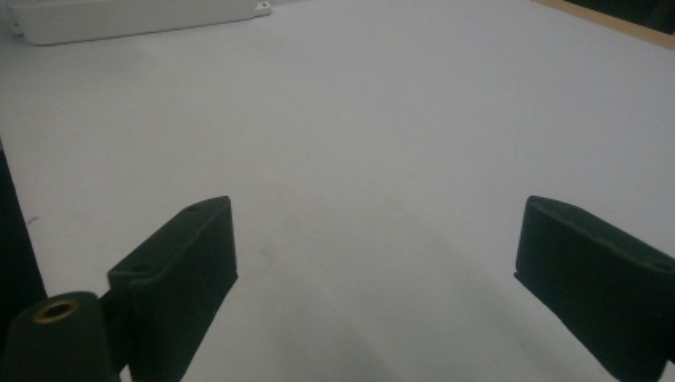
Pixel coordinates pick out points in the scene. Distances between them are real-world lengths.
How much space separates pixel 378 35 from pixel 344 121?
5.60 inches

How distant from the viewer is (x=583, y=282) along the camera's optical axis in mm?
77

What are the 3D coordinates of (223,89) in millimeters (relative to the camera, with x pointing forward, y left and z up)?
(263, 86, 77)

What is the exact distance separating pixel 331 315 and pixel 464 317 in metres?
0.058

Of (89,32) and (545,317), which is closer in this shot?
(545,317)

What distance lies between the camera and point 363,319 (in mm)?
150

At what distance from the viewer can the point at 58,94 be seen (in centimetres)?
25.1

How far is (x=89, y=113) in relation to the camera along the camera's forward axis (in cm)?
23.7

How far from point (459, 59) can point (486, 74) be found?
29 millimetres

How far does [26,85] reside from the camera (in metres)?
0.257

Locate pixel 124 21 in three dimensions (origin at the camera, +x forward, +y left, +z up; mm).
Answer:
(308, 190, 152)

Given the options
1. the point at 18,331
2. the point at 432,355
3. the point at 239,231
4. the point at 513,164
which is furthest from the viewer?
the point at 513,164

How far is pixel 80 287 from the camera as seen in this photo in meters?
0.154

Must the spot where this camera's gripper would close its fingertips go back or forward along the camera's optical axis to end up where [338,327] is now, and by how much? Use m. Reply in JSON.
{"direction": "forward", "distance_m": 0.035}

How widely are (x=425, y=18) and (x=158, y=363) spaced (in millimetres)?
396

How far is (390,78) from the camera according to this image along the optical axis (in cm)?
28.3

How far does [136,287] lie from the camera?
5.8cm

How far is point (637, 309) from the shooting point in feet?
0.217

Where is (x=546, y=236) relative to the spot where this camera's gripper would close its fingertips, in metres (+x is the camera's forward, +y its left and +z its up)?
(-0.028, -0.042, -0.005)

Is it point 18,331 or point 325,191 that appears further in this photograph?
point 325,191

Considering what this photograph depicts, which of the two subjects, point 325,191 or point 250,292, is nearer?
point 250,292

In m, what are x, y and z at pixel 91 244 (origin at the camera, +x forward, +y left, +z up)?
(0.169, 0.121, -0.027)

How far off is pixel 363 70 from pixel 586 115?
174 millimetres

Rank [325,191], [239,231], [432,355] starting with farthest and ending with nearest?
[325,191], [239,231], [432,355]

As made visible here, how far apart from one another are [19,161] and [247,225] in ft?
0.487

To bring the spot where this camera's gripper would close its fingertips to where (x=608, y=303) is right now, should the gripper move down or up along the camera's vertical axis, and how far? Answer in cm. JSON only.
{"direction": "down", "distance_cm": 1.7}

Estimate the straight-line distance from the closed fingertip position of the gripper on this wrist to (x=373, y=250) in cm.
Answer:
6.6
